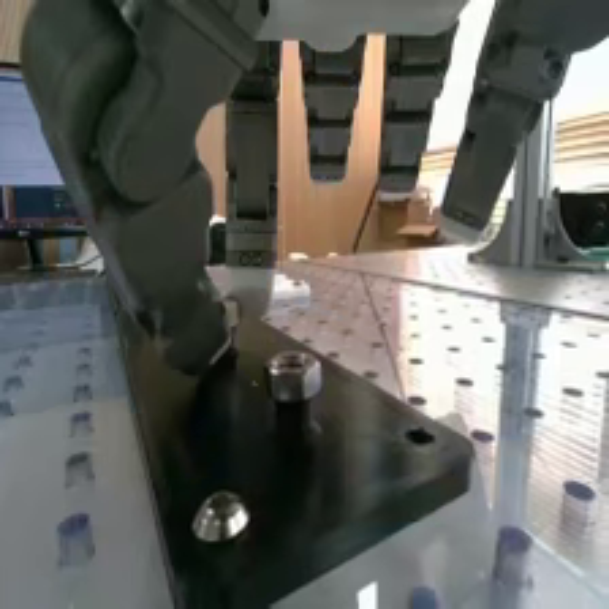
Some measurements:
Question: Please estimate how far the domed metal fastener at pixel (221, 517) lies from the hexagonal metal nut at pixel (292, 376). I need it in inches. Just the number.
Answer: 1.1

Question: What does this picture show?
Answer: It shows a jointed robotic hand working above a black plate with metal fasteners on a perforated, glossy table.

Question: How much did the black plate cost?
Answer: The photo can't show its price.

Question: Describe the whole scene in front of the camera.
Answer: A dark grey robotic hand reaches down over a black plate that holds a hexagonal metal nut and a domed metal fastener. The plate sits on a shiny, see-through surface with rows of holes. Wood-toned panels, part of a monitor and bright light are visible in the background.

